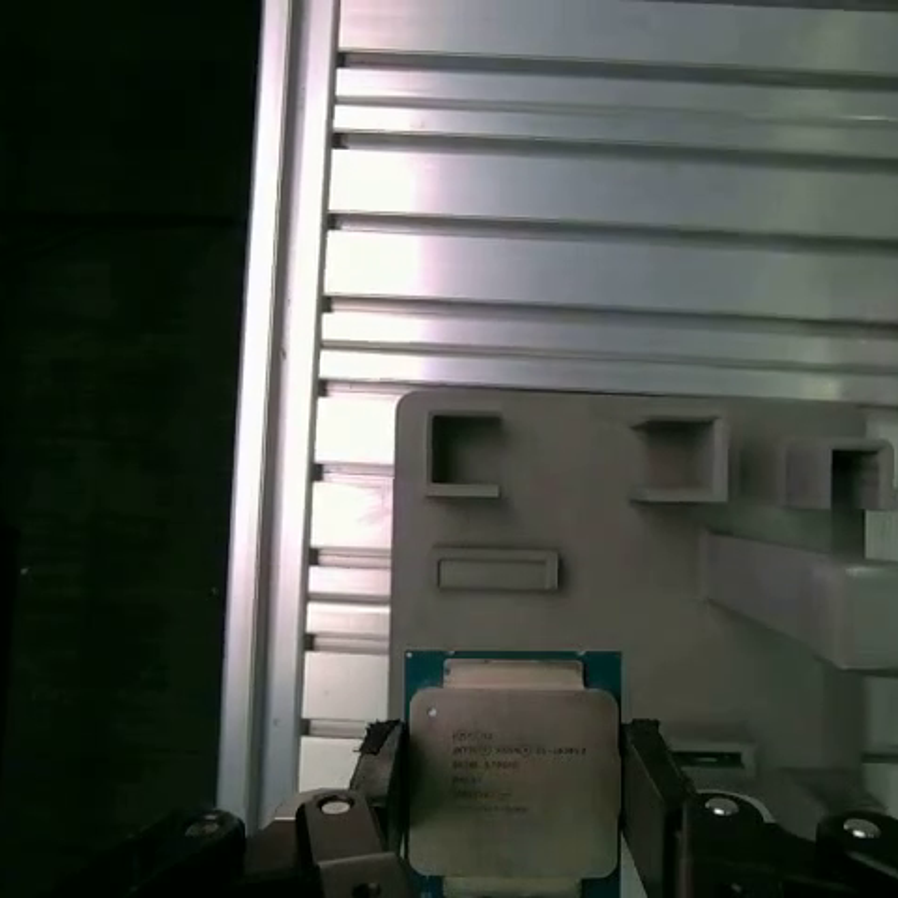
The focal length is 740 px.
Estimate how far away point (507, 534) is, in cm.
34.1
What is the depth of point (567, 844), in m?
0.15
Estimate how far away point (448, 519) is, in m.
0.34
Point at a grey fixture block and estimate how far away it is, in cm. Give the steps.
Location: (857, 612)
Edge pixels: (808, 648), (823, 553)
Span in the image = sqrt((823 - 808)^2 + (648 - 553)^2) = 96 px
Physical span: about 2.8 cm
Depth = focal length * physical span / span in the image = 740 * 2.8 / 96 = 21.6 cm
